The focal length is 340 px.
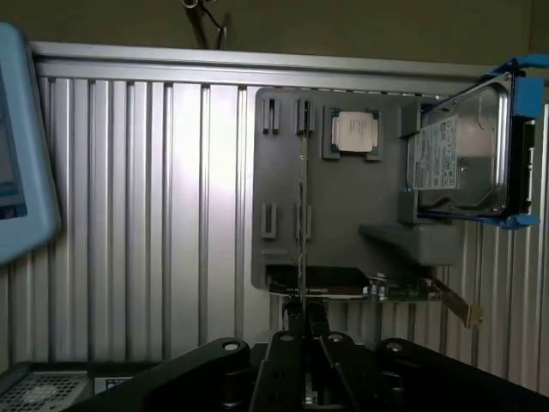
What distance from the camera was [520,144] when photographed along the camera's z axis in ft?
0.739

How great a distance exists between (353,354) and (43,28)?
1.427 m

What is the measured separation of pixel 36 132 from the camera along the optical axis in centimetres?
31.2

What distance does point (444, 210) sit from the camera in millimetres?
297

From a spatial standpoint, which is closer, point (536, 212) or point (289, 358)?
point (289, 358)

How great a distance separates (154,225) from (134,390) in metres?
0.297

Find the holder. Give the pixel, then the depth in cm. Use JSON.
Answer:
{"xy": [334, 215], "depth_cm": 36.4}

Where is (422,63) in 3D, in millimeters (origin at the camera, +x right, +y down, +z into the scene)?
(168, -165, 378)

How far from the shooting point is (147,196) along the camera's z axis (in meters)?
0.360

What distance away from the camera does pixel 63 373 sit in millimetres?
344

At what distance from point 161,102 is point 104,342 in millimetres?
263

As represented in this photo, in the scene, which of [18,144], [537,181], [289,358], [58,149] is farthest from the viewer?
[537,181]

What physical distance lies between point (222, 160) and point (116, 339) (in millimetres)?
223

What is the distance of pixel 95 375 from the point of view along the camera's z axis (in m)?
0.344

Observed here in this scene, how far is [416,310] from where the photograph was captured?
1.275ft

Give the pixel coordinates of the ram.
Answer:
(302, 215)

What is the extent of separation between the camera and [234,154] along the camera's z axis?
1.196 feet

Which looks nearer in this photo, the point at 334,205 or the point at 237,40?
the point at 334,205

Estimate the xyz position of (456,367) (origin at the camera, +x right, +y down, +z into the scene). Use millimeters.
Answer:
(49, 42, 89)
